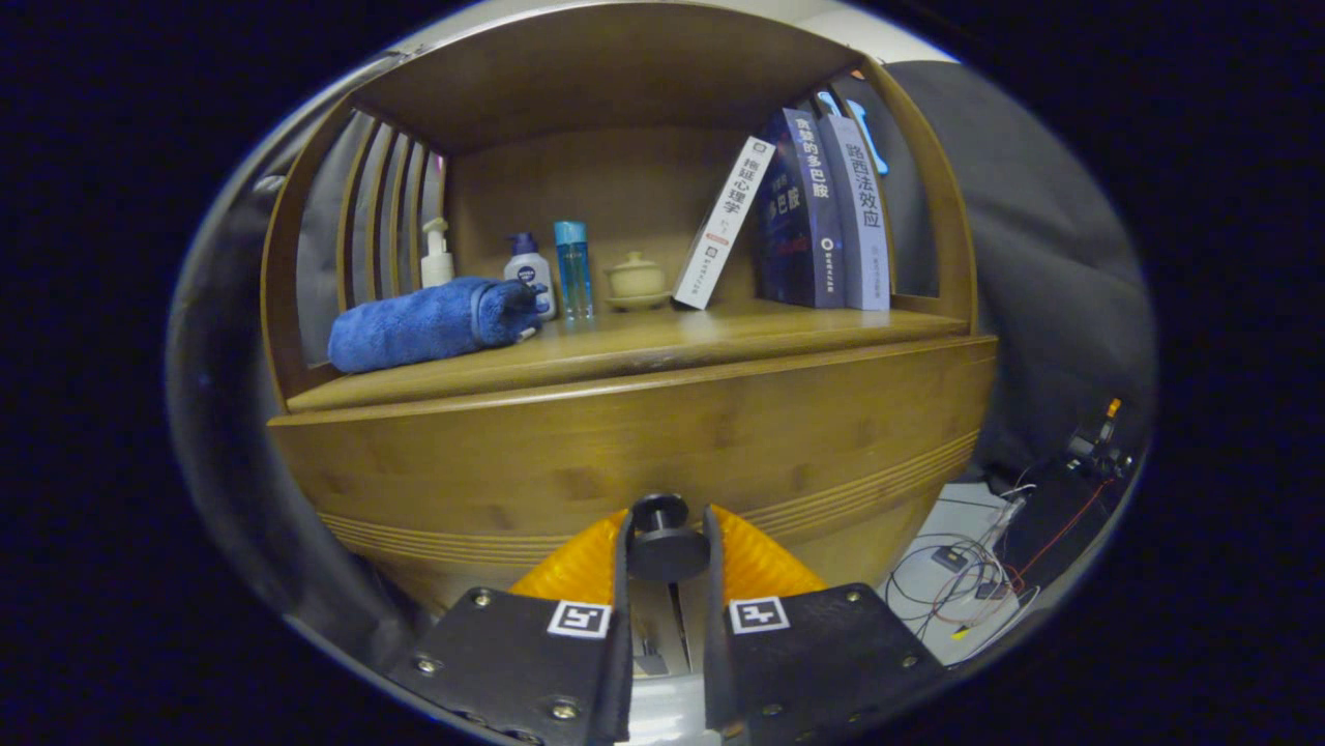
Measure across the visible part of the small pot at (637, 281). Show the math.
Real size ≈ 6.5 cm
Edge pixels: (607, 277), (662, 271)
Size in the image = sqrt((662 - 607)^2 + (277 - 271)^2) = 55 px
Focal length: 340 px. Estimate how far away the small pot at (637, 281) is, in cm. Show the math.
Distance = focal length * real size / size in the image = 340 * 6.5 / 55 = 40.2 cm
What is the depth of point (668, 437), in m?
0.157
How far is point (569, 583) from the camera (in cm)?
8.4
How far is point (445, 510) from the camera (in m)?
0.145
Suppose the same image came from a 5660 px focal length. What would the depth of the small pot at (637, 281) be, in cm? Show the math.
Distance = focal length * real size / size in the image = 5660 * 6.5 / 55 = 668.9 cm
